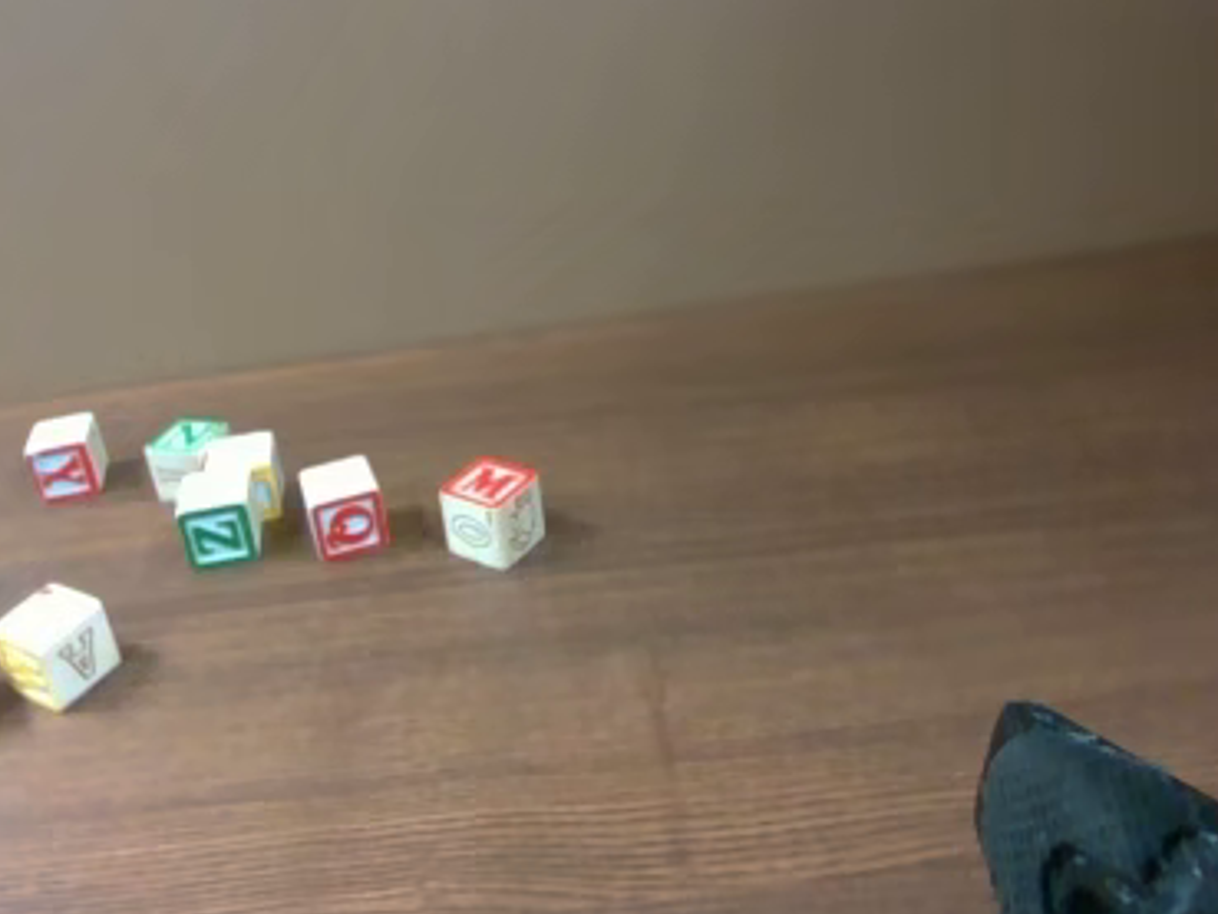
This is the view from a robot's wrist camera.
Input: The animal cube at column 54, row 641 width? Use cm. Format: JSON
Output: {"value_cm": 4.1}
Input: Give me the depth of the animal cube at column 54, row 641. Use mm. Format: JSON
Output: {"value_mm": 381}
